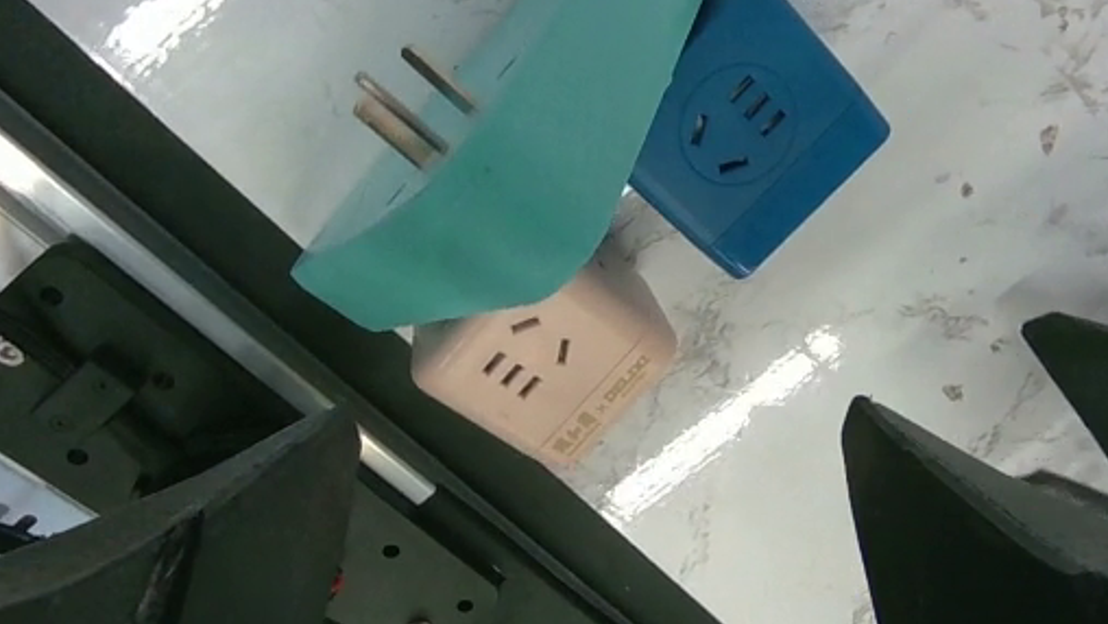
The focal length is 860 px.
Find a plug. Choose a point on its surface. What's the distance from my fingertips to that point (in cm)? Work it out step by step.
Where the fingertips would meet: at (596, 429), depth ≈ 14.9 cm
Plug: at (760, 127), depth ≈ 21.8 cm
Ahead = object depth − fingertip depth = 21.8 − 14.9 = 6.9 cm
Right of the fingertips ≈ 4.1 cm
Down from the fingertips ≈ -6.8 cm
Straight-line distance = √(ahead² + right² + down²) = √(6.9² + 4.1² + (-6.8)²) = 10.5 cm
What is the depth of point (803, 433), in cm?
34.0
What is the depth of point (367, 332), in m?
0.288
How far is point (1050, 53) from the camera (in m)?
0.288
